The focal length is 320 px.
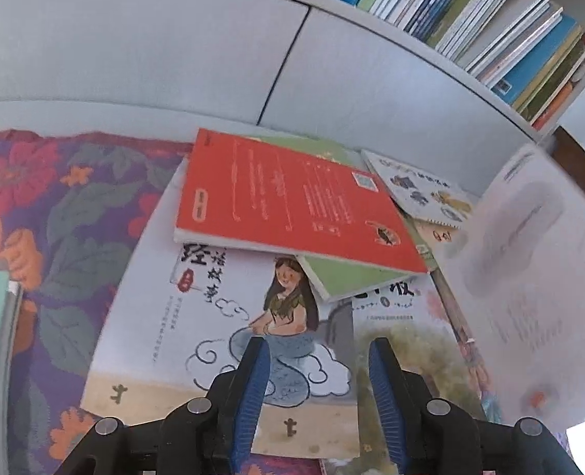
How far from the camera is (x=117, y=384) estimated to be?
0.146m

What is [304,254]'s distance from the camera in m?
0.237

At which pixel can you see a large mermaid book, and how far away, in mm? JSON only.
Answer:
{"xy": [195, 323], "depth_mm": 189}

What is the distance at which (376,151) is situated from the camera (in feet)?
1.528

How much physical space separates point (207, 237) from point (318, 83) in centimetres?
26.7

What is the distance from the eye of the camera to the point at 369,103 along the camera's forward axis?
39.9cm

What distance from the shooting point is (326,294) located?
0.723 ft

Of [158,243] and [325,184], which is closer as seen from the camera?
[158,243]

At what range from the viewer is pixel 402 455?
2.35 inches

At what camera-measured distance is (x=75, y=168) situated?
0.757ft

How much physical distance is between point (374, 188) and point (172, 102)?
26.9cm

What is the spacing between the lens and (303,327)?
21.4 cm

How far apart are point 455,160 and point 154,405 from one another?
0.550 meters

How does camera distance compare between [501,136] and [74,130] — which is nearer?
[74,130]

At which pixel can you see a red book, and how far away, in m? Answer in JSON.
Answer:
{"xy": [289, 199], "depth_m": 0.274}

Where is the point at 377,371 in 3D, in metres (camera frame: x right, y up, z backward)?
(0.029, -0.046, -0.099)

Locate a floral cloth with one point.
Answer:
(35, 189)

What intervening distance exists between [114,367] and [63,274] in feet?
0.245

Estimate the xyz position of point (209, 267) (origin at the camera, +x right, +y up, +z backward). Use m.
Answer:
(-0.058, -0.020, -0.218)

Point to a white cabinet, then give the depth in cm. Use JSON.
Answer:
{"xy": [139, 54], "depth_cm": 29.2}

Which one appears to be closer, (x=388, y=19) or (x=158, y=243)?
(x=158, y=243)
